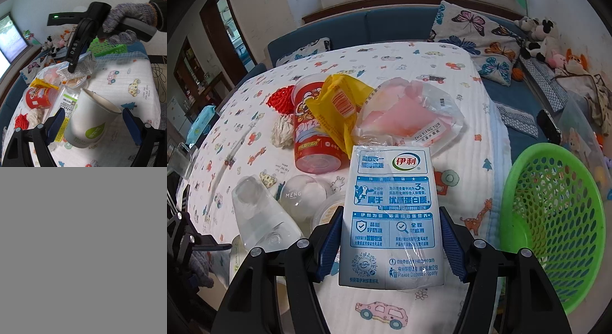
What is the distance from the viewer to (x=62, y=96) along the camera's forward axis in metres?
0.14

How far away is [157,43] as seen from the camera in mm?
672

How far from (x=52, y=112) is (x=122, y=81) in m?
0.17

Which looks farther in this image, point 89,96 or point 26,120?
point 26,120

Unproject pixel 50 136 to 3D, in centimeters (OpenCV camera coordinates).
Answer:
(-3.3, 4.9, 6.6)

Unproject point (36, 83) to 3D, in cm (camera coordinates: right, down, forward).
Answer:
(-14.7, -0.1, 23.7)

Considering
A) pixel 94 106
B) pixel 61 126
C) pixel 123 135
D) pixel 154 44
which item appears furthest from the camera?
pixel 154 44

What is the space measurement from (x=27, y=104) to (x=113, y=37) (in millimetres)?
309

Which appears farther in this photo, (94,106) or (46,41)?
(46,41)

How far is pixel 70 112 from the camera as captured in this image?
14.6 cm

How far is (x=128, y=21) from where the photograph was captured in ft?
0.36

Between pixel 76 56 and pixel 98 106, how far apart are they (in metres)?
0.10

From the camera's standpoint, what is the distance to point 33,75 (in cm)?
109.6

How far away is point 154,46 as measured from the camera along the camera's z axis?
725mm

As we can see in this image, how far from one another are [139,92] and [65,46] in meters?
1.26

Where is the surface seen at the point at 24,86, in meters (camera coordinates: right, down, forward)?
(-0.888, 0.032, 1.076)

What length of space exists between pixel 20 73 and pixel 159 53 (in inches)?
87.83

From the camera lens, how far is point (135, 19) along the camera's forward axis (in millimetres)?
102

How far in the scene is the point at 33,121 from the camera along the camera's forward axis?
0.695 ft

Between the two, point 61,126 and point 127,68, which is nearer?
point 61,126

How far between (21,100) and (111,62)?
591mm

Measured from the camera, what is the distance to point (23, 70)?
105.4cm

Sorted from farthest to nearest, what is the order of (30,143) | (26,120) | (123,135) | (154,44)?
(154,44)
(26,120)
(30,143)
(123,135)
